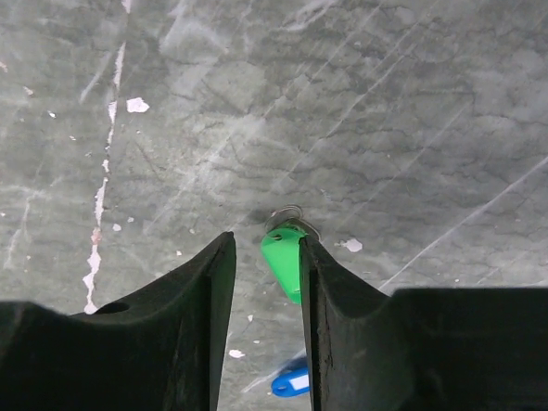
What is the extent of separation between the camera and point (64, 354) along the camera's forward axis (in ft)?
0.124

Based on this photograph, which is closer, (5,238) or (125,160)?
(125,160)

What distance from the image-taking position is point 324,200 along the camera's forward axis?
161 mm

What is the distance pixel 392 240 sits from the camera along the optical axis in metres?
0.168

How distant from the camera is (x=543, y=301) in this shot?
0.117 feet

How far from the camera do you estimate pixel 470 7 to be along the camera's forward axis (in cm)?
12.3

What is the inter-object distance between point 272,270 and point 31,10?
0.142m

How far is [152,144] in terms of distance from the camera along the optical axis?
0.153 metres

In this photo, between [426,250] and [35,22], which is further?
[426,250]

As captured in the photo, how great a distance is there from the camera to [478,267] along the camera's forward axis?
0.173m

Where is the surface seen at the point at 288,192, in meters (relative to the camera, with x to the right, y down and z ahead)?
(0.007, -0.006, 0.160)

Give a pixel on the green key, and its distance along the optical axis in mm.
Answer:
[284, 264], 171 mm

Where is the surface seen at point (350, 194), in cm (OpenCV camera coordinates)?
(3.3, -0.5, 15.9)

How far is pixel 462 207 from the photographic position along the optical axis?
159mm

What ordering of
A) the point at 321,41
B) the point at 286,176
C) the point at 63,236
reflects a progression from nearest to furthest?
the point at 321,41
the point at 286,176
the point at 63,236

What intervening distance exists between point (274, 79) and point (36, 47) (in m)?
0.091

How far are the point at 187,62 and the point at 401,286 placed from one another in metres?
0.141

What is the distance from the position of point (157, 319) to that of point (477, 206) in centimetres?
14.7

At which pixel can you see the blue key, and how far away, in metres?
(293, 382), 0.205 metres
